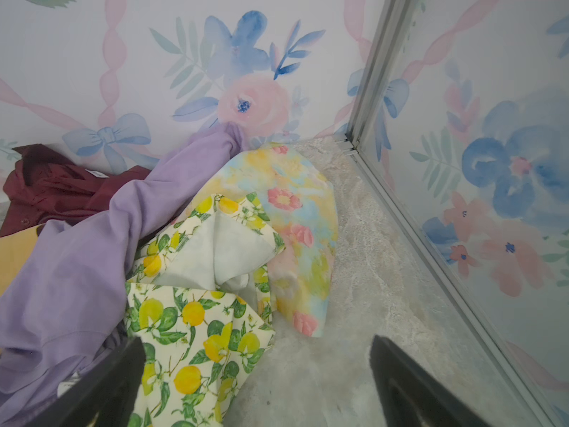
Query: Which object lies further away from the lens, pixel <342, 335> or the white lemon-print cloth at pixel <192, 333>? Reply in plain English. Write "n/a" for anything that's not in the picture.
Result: Probably pixel <342, 335>.
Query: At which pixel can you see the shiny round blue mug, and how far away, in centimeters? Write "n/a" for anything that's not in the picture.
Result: n/a
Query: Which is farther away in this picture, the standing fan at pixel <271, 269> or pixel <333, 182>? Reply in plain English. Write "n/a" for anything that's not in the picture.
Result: n/a
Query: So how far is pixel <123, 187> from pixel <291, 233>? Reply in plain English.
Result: My estimate is 24.2 centimeters.
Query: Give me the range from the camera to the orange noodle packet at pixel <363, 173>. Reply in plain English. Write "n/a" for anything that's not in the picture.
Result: n/a
